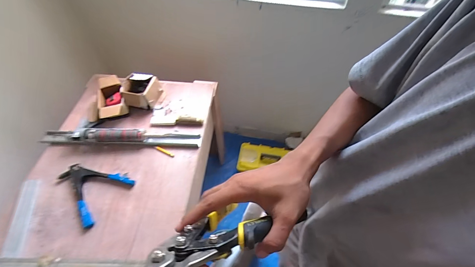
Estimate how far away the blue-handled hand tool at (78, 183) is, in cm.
83.6
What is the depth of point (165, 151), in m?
0.914
